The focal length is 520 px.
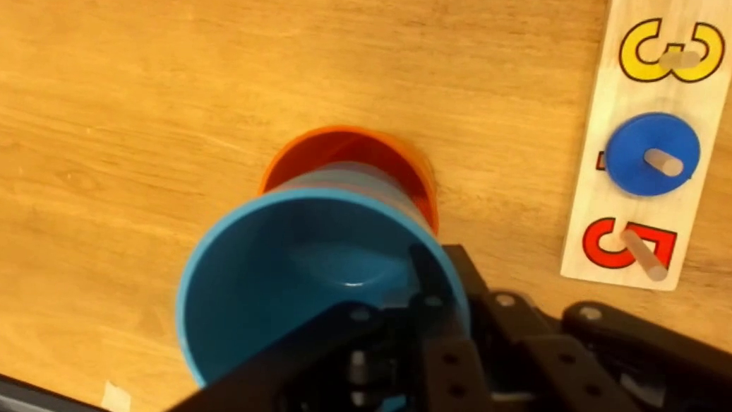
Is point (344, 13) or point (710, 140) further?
point (344, 13)

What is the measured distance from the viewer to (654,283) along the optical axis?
258 mm

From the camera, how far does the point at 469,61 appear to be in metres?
0.264

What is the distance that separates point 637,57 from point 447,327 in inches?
7.34

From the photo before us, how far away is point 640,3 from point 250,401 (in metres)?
0.235

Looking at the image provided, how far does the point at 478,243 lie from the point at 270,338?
0.144m

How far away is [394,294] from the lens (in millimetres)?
214

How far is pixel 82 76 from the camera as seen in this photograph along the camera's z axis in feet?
1.044

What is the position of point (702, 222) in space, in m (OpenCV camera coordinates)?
(0.163, 0.008, 0.256)

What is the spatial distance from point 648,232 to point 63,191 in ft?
1.146

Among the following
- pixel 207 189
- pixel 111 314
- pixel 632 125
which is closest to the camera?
pixel 632 125

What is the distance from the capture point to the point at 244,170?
0.306m

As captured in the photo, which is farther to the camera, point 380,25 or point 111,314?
point 111,314

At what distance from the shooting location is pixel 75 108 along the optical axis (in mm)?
324

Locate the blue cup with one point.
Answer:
[230,277]

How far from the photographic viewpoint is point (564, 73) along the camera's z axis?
25.5cm

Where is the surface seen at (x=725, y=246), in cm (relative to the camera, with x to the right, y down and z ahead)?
(17.4, 2.0, 25.6)

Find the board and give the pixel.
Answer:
[646, 249]

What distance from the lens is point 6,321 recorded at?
38.0 centimetres
